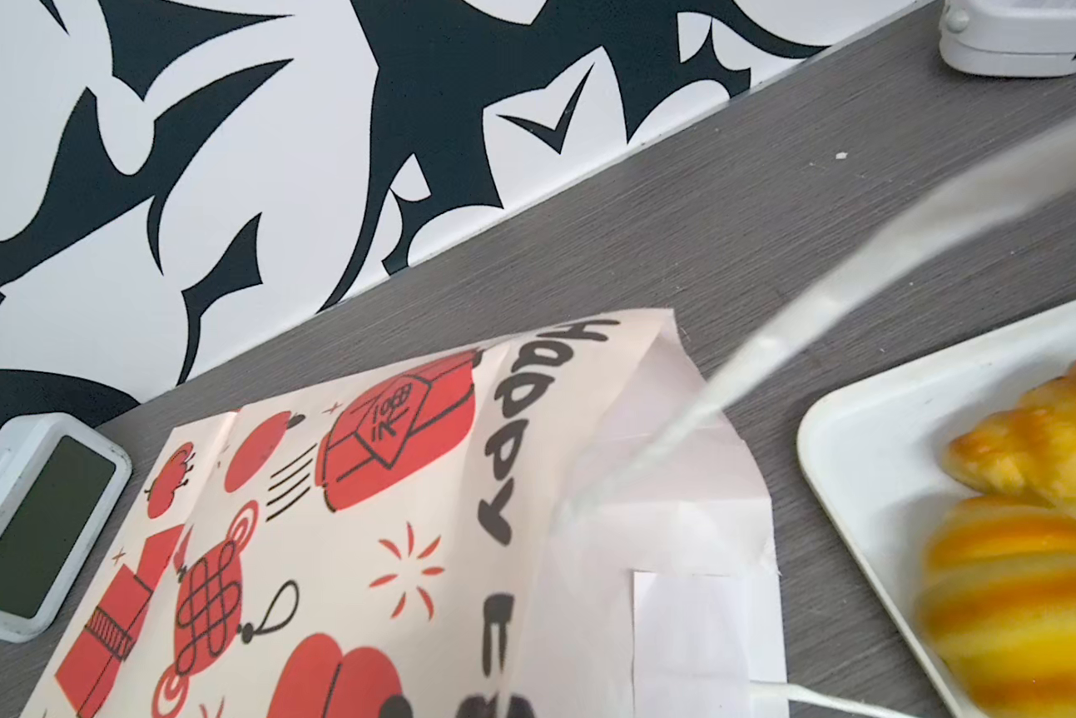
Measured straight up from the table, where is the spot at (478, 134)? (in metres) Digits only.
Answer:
0.053
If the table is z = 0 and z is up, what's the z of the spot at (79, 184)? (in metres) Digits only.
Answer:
0.150
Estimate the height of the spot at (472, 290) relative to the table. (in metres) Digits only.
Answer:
0.000
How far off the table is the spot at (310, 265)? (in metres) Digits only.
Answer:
0.021
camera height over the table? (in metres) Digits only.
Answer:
0.290
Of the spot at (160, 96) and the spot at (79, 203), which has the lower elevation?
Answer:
spot at (79, 203)
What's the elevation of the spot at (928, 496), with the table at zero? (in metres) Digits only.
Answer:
0.000
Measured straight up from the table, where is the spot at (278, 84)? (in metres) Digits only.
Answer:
0.146
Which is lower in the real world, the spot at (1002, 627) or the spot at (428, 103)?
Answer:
spot at (1002, 627)
